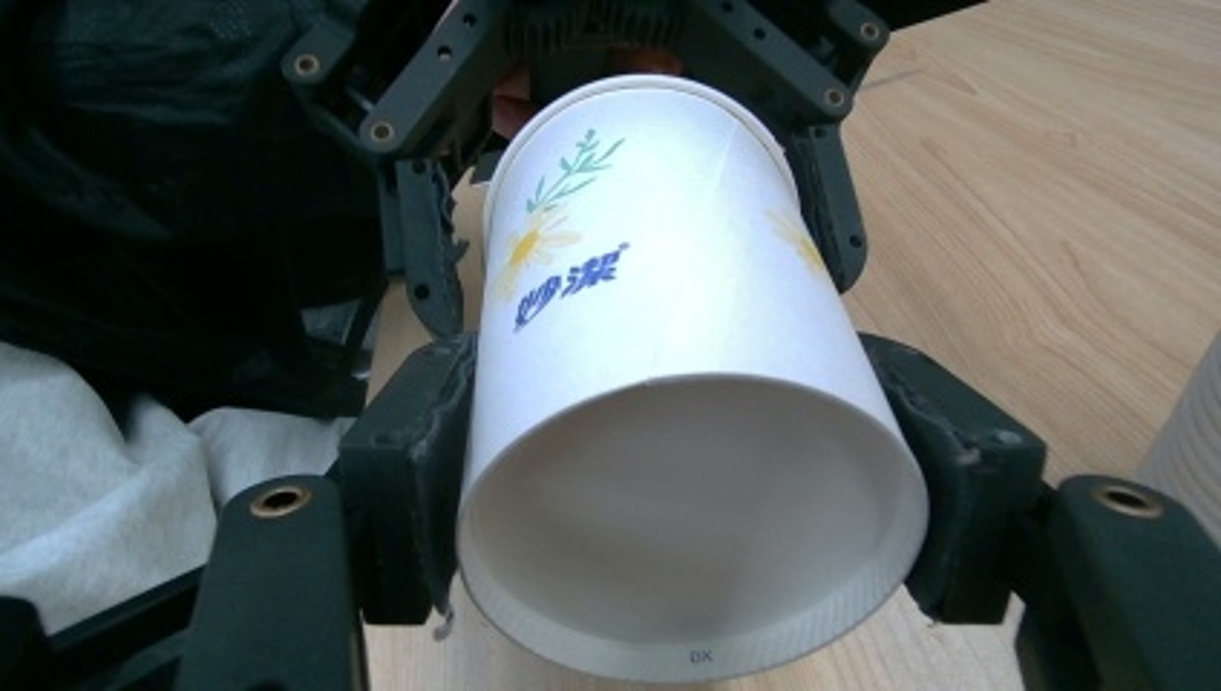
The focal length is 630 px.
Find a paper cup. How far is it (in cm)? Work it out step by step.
Location: (692, 519)
Endpoints: (467, 468), (843, 306)
Size in pixels = √((843 - 467)² + (468 - 306)²) = 409 px
Actual size ≈ 4.8 cm
Depth = focal length · actual size / size in pixels = 630 · 4.8 / 409 = 7.4 cm
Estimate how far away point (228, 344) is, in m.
0.393
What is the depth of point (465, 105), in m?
0.148
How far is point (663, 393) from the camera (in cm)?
6.3
